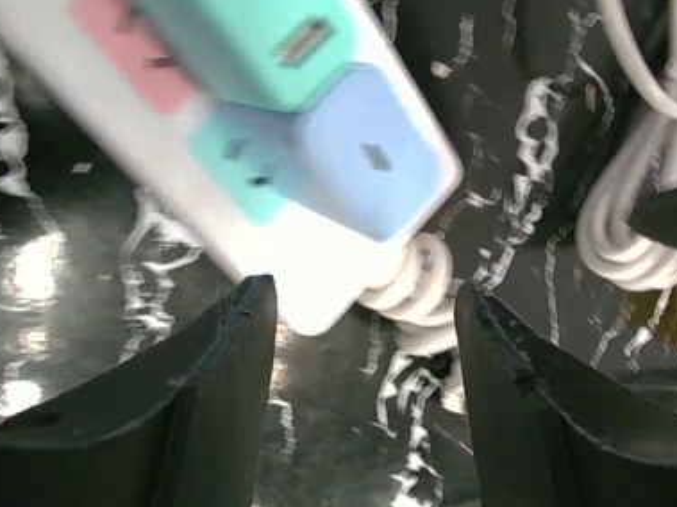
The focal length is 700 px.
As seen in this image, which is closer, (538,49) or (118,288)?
(118,288)

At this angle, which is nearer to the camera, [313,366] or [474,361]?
[474,361]

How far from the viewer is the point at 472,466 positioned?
334 mm

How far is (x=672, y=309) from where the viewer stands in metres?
0.40

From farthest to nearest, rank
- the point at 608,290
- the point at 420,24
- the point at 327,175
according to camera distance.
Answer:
the point at 608,290, the point at 420,24, the point at 327,175

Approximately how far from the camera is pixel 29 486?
1.96 inches

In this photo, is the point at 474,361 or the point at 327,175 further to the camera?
the point at 327,175

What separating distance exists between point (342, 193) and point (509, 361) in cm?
7.0

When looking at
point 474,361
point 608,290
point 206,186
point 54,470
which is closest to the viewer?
point 54,470

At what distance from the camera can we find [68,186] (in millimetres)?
195

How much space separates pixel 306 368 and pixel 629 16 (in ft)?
0.70

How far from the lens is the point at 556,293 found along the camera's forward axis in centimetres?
33.2

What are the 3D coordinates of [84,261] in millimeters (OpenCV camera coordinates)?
(-72, 2, 204)

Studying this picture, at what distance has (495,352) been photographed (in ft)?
0.34

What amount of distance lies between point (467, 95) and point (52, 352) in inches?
6.66

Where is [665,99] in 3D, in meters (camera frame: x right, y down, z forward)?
(0.135, -0.064, 0.277)

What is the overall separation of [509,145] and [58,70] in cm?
18.5

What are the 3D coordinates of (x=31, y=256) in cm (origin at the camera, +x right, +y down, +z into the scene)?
(-8.4, 0.1, 19.5)

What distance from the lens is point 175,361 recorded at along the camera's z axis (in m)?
0.10

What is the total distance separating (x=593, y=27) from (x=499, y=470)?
0.25 metres

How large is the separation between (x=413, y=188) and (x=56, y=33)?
0.290 ft

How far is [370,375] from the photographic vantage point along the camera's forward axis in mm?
280

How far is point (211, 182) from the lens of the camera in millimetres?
185
